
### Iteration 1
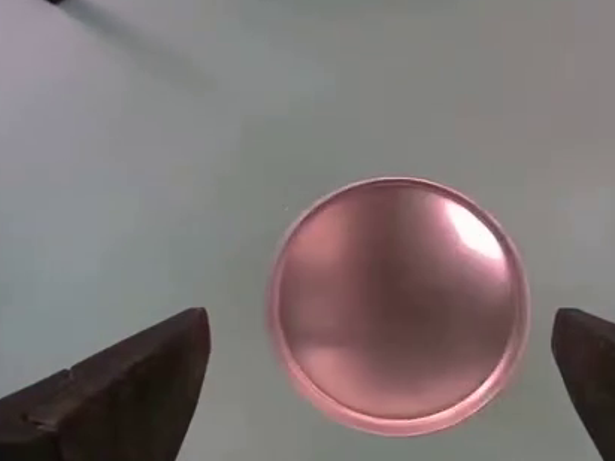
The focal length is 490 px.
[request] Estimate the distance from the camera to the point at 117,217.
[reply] Maybe 0.23 meters.
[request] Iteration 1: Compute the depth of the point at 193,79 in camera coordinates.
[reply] It's roughly 0.23 meters from the lens.
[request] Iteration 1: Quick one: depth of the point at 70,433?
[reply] Looks like 0.06 meters.

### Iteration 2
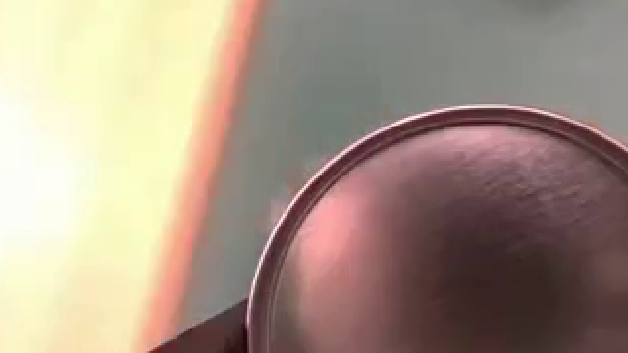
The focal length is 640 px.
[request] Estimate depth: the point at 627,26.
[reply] Close to 0.36 meters.
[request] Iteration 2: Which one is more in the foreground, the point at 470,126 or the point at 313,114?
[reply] Should be the point at 470,126.

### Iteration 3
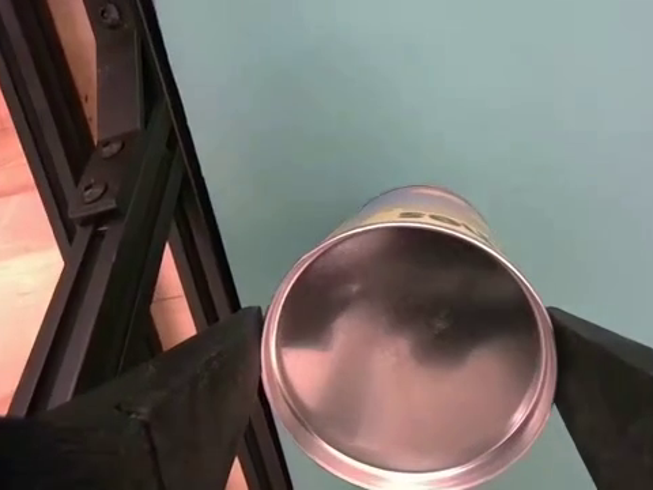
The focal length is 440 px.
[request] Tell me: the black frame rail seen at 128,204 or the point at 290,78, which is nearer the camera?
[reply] It's the black frame rail seen at 128,204.
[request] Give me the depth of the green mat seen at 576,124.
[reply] About 0.17 meters from the camera.

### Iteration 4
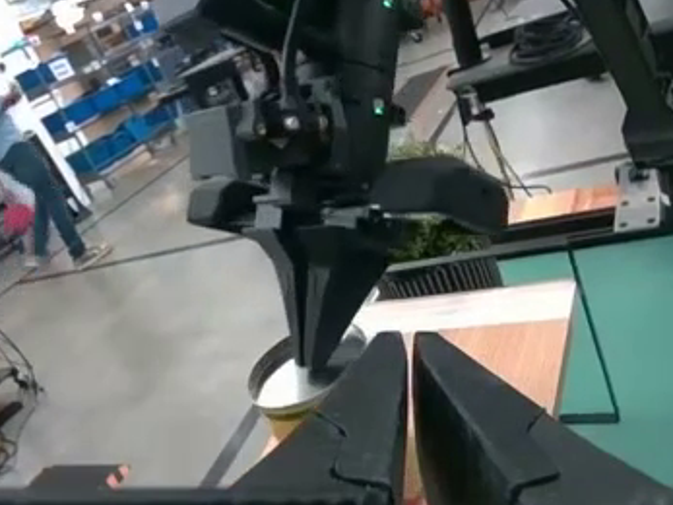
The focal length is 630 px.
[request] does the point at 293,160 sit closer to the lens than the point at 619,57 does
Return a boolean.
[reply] True
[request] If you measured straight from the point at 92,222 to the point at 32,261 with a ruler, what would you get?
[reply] I get 0.67 meters.
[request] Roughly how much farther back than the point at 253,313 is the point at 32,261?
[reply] Looks like 2.07 meters.

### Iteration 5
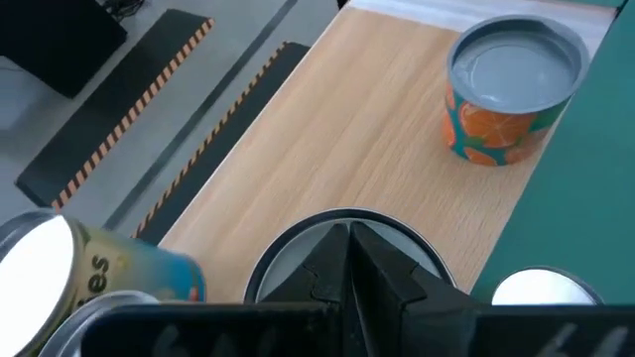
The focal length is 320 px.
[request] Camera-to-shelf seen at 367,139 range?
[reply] Close to 0.23 meters.

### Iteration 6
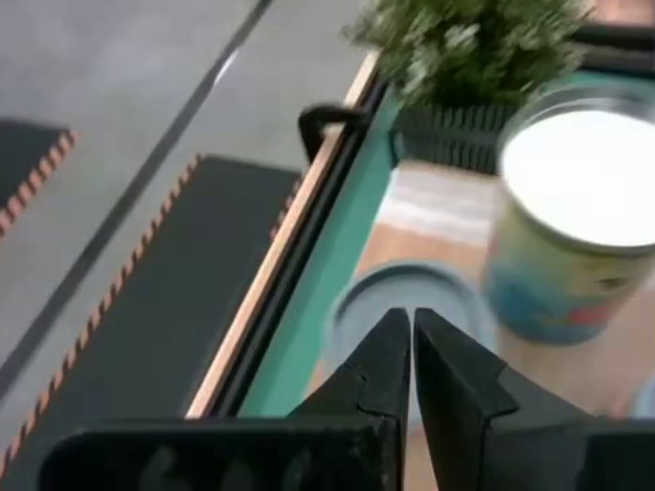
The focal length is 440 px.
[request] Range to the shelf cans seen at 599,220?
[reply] Maybe 0.13 meters.
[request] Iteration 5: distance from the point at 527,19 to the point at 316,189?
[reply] About 0.16 meters.
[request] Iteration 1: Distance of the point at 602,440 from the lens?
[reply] 0.09 meters.
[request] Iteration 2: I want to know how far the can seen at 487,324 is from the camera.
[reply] Somewhere near 0.09 meters.
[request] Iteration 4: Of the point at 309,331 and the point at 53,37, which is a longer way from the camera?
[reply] The point at 53,37, I'd say.
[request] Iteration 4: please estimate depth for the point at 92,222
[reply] It's 5.56 meters away.
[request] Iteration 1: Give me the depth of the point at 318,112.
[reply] Close to 0.22 meters.
